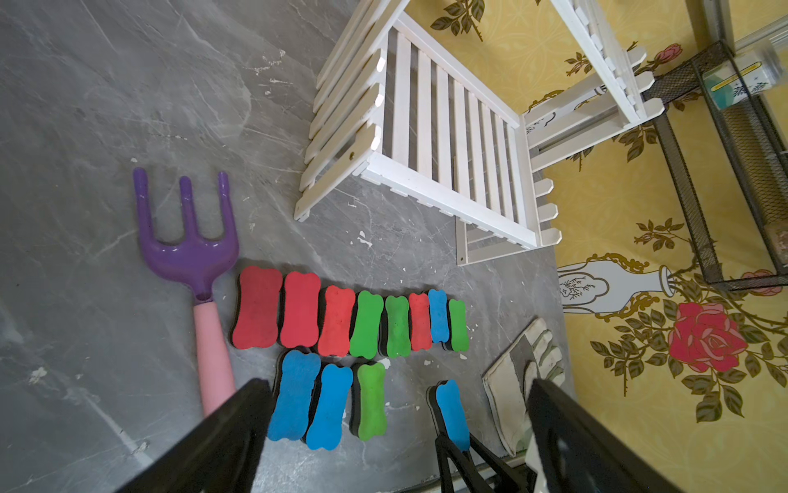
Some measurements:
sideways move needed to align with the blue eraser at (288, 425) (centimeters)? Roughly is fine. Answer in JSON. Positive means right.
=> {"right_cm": -10}
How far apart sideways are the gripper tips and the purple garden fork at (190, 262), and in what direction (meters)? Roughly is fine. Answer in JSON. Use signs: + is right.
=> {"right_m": -0.18}
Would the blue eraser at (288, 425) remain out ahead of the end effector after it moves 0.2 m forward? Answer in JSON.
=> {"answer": false}
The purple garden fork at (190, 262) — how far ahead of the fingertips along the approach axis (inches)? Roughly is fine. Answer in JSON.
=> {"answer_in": 6}
